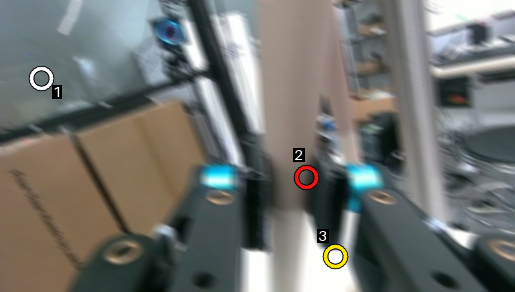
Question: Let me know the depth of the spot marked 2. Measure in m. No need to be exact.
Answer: 0.1 meters or so.

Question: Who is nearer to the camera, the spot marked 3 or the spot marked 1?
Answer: Pretty sure it's the spot marked 3.

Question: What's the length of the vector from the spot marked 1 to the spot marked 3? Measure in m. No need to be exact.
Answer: Around 2.7 meters.

